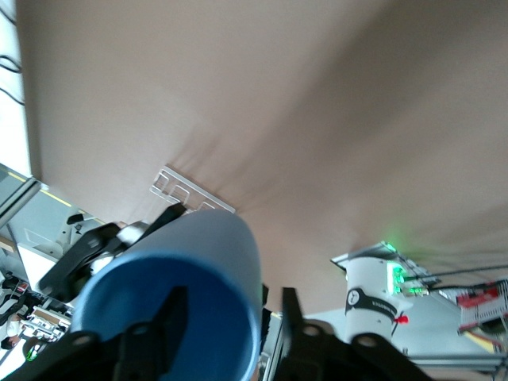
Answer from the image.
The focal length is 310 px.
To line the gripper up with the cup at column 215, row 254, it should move 0.8 cm to the left and 3.4 cm up.
